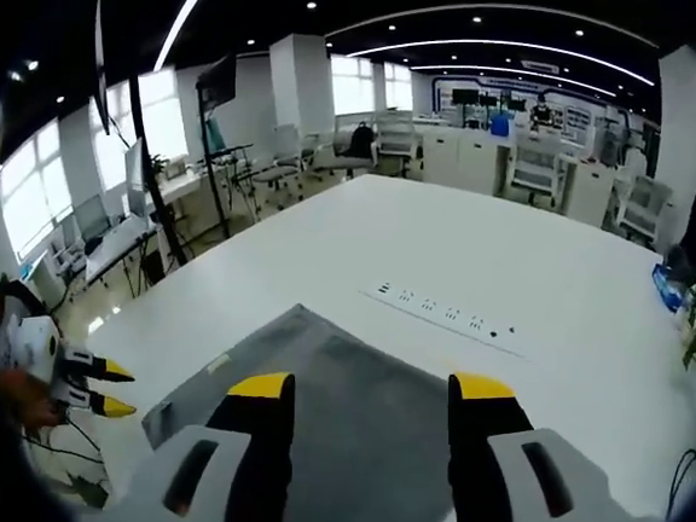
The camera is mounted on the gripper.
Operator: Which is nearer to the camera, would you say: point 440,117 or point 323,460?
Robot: Point 323,460
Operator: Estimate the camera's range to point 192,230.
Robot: 8.6 ft
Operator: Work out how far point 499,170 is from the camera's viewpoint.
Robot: 7.0 ft
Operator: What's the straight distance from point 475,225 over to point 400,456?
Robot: 1.9 ft
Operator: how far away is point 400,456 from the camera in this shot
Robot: 0.7 ft
